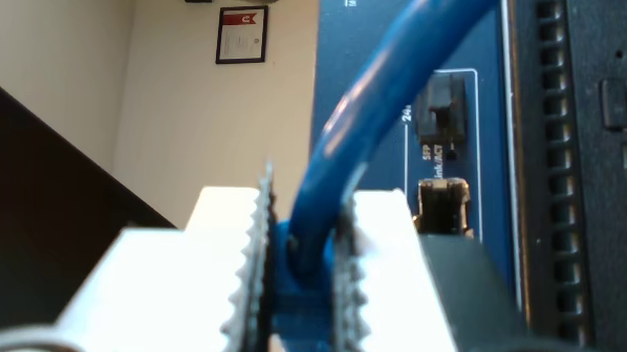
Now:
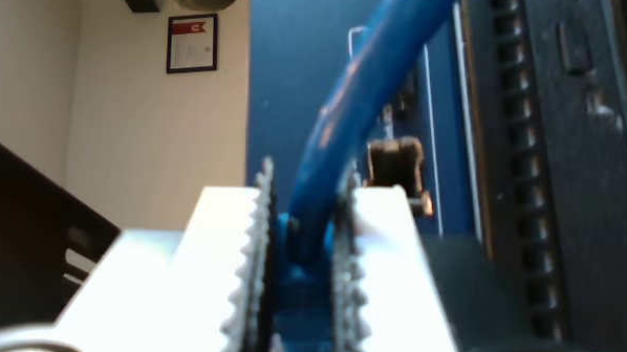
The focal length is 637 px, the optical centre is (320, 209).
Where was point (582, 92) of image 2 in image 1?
[619, 148]
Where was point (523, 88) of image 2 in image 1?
[565, 140]
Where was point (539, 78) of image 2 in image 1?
[580, 131]
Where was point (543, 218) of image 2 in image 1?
[577, 264]
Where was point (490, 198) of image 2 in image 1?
[529, 242]
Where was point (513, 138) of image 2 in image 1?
[553, 187]
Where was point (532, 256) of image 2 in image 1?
[565, 299]
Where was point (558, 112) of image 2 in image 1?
[596, 165]
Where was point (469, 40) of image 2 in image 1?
[517, 91]
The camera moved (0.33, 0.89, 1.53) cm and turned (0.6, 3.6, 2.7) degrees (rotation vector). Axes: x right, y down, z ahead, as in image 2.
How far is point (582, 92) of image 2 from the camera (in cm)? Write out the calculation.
Same point in image 1: (619, 148)
Lens distortion: small
With the camera's turn undone = (619, 148) rotated by (-0.6, -3.6, -2.7) degrees = (568, 144)
Parallax in y = 144 − 92 = 52 px
Pixels from centre = 144 − 209 = -65 px
Depth = (focal length × move down − pixels from centre × move ahead) ÷ parallax = (637 × 0.89 − (-65) × 1.53) ÷ 52 = (566.93 − (-99.45)) ÷ 52 = 666.38 ÷ 52 = 12.8 cm
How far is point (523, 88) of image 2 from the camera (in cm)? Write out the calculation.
Same point in image 1: (565, 140)
Lens distortion: small
With the camera's turn undone = (565, 140) rotated by (-0.6, -3.6, -2.7) degrees = (517, 138)
Parallax in y = 138 − 88 = 50 px
Pixels from centre = 138 − 209 = -71 px
Depth = (focal length × move down − pixels from centre × move ahead) ÷ parallax = (637 × 0.89 − (-71) × 1.53) ÷ 50 = (566.93 − (-108.63)) ÷ 50 = 675.56 ÷ 50 = 13.5 cm
